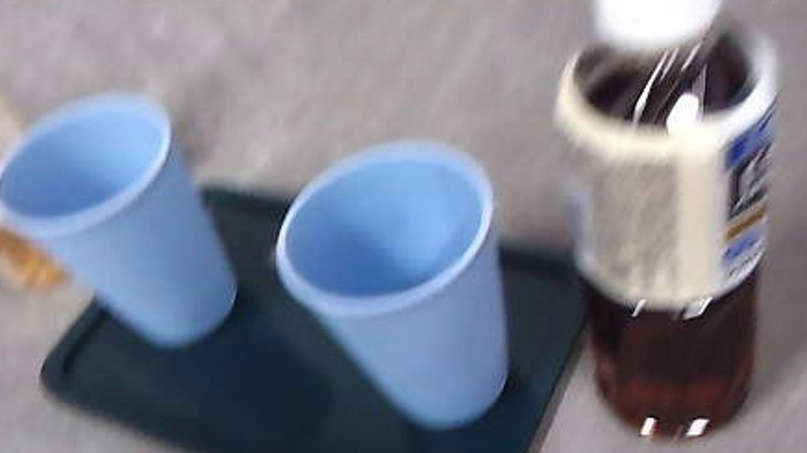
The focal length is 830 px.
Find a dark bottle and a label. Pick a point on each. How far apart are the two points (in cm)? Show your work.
Dark bottle: pixel (663, 111), depth ≈ 21.4 cm
Label: pixel (672, 204), depth ≈ 22.9 cm
Offset across the image ≈ 2.2 cm
Depth offset = 22.9 − 21.4 = 1.5 cm
Straight-line distance = √(offset across the image² + depth offset²) = √(2.2² + 1.5²) = 2.7 cm
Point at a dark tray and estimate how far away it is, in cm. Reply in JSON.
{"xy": [265, 398], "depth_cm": 40.9}
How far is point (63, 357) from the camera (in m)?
0.451
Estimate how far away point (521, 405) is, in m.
0.376
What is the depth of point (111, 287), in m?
0.393
